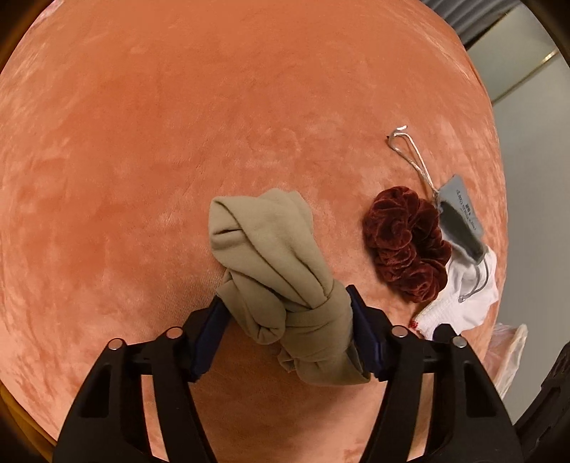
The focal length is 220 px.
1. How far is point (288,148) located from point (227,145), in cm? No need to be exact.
About 4 centimeters.
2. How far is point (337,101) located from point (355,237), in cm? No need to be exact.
About 11 centimeters.
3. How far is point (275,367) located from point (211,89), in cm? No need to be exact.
About 19 centimeters.
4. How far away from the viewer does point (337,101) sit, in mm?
About 149 millimeters.
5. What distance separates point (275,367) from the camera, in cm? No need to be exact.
About 11 centimeters.
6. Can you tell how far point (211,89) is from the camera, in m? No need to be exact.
About 0.12 meters.
